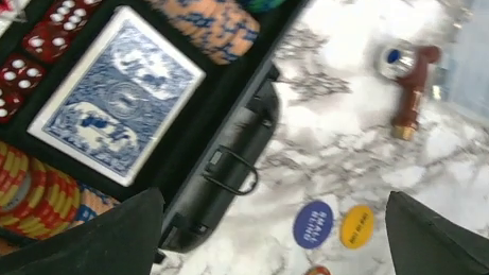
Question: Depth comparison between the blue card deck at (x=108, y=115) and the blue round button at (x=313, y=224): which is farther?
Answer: the blue round button

